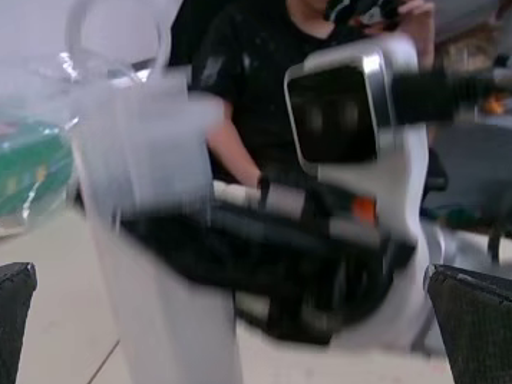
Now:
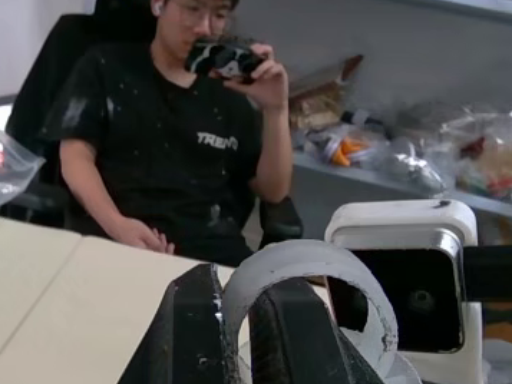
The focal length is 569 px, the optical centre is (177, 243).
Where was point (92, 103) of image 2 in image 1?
[228, 60]
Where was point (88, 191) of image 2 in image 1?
[226, 146]
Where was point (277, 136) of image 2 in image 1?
hidden
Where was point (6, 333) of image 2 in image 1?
hidden
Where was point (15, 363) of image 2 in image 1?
hidden
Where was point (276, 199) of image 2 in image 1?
hidden
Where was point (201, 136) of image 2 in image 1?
hidden
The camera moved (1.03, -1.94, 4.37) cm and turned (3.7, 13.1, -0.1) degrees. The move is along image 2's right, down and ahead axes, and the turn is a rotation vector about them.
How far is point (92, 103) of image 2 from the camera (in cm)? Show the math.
Match in image 1: (228, 60)
Lens distortion: small
Without the rotation = (228, 60) rotated by (-3.7, -13.1, 0.1) degrees = (98, 99)
Shift in x = 98 - 92 = 6 px, too small to triangulate
Estimated depth ≈ 120.6 cm
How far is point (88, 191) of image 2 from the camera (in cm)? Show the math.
Match in image 1: (226, 146)
Lens distortion: small
Without the rotation = (226, 146) rotated by (-3.7, -13.1, 0.1) degrees = (95, 183)
Shift in y = 183 - 191 = -8 px, too small to triangulate
Estimated depth ≈ 116.0 cm
